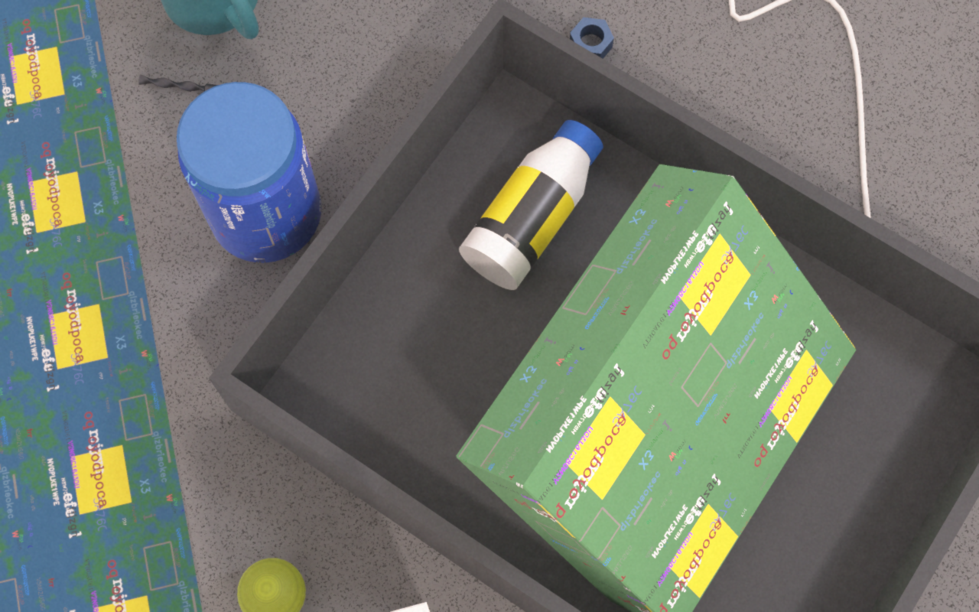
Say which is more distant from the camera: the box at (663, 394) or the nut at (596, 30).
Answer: the nut
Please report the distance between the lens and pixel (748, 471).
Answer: about 84.6 centimetres
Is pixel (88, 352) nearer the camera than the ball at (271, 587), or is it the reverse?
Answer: the ball at (271, 587)
